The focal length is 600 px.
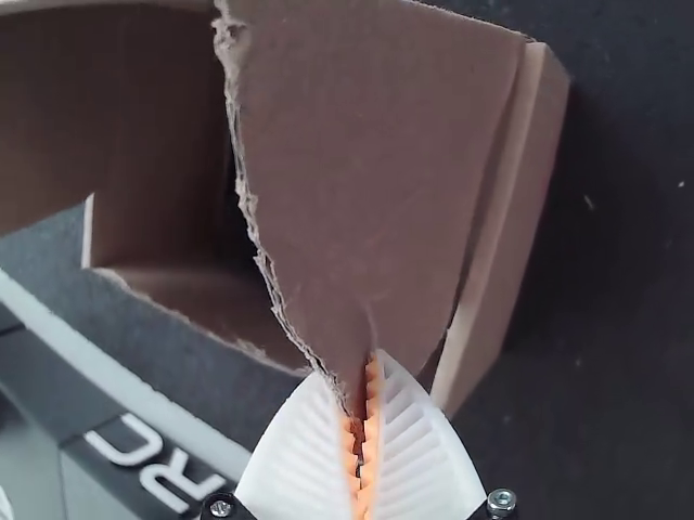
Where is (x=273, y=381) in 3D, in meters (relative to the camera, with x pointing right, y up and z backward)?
(-0.045, -0.060, -0.321)

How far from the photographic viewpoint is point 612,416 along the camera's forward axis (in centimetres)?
23.8

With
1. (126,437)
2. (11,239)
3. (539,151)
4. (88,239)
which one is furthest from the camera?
(11,239)

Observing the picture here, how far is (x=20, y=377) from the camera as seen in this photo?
1.331 ft

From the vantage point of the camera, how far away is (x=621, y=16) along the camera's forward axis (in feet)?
0.671

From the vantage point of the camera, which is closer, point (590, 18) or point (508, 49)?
point (508, 49)

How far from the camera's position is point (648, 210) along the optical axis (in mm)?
217

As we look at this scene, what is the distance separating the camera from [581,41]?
0.708 feet

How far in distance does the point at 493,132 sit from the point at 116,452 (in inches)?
12.93

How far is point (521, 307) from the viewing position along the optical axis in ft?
0.821

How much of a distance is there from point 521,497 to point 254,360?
163 millimetres

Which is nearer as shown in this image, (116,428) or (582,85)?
(582,85)

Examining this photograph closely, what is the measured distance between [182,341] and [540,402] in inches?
8.32

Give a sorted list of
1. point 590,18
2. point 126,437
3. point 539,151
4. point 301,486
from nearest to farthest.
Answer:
point 301,486
point 539,151
point 590,18
point 126,437

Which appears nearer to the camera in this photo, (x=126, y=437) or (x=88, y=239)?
(x=88, y=239)

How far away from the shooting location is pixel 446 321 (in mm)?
174

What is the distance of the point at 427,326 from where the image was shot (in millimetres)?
165

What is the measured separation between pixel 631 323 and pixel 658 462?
0.071 meters

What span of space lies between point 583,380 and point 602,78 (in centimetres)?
13.1

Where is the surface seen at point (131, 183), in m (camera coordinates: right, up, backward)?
(-0.103, 0.041, -0.256)

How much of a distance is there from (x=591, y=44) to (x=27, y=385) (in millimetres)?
446

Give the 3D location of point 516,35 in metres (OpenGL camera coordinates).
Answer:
(0.043, 0.063, -0.142)

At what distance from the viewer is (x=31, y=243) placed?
0.417m
